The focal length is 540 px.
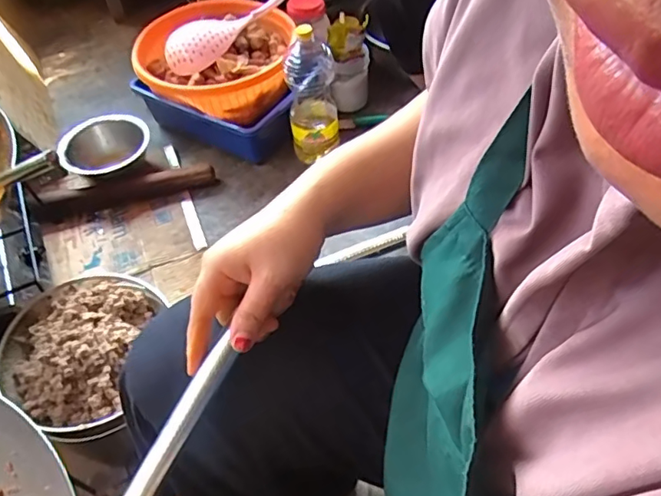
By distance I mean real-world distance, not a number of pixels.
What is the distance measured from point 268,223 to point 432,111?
6.09 inches

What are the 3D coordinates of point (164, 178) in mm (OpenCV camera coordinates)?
(-361, -151, 1176)

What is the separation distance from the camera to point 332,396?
1.348 ft

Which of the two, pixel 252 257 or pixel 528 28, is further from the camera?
pixel 252 257

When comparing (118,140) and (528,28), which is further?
(118,140)

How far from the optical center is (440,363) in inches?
11.21

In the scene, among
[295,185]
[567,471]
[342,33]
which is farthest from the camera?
[342,33]

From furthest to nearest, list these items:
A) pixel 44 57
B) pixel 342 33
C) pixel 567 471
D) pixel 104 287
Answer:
pixel 44 57 > pixel 342 33 > pixel 104 287 > pixel 567 471

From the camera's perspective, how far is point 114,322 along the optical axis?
80.3 cm

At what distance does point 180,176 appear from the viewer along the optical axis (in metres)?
1.185

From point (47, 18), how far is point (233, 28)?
0.803 m

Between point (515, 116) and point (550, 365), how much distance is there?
0.104 meters

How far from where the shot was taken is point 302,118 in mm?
1206

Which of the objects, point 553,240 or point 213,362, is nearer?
point 553,240

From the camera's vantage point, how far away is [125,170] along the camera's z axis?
1.180 metres

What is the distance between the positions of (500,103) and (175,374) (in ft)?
1.027

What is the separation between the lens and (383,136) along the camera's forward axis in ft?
1.417

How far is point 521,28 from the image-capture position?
0.785 ft

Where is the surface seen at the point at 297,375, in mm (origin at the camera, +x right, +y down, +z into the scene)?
(-25, 97, 408)

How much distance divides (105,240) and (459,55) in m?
1.014

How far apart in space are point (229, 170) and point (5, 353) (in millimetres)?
599

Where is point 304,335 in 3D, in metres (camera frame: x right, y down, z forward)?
(-0.020, 0.068, 0.420)

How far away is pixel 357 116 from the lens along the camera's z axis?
1.300 meters
